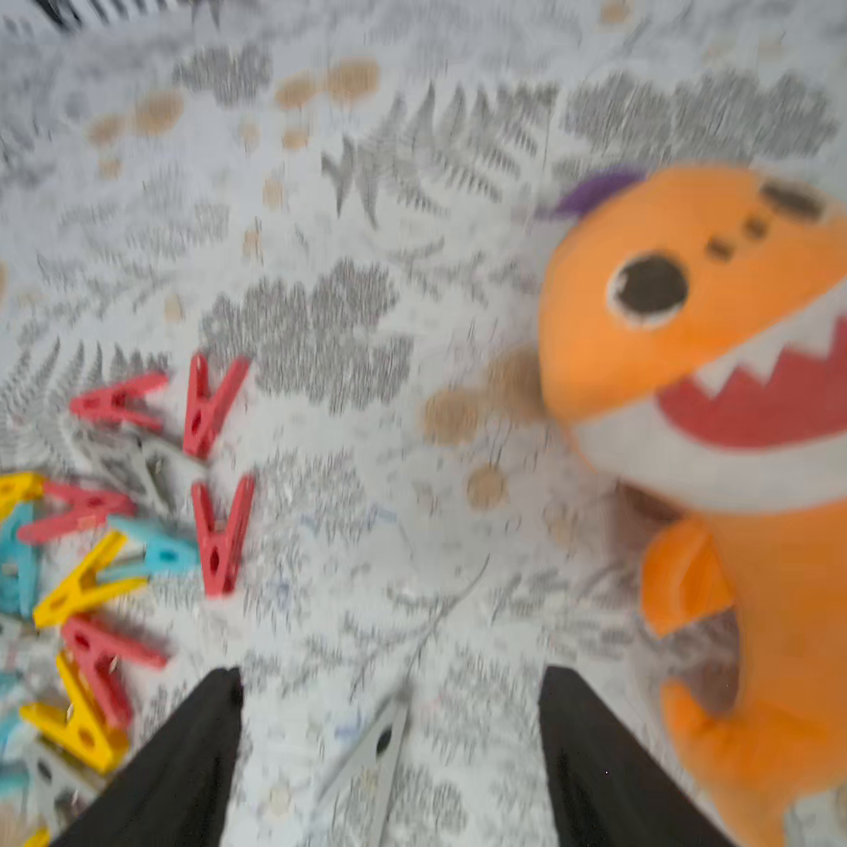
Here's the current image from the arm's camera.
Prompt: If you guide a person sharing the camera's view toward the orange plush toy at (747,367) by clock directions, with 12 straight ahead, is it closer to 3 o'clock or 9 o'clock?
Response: 3 o'clock

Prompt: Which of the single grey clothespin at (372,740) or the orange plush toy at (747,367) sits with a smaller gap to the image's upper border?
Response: the orange plush toy

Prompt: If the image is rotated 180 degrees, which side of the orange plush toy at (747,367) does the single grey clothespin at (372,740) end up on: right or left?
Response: right

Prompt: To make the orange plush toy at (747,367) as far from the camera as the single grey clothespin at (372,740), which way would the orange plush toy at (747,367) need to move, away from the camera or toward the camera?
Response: away from the camera

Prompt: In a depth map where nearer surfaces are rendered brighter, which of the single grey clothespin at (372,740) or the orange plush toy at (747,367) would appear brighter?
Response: the orange plush toy

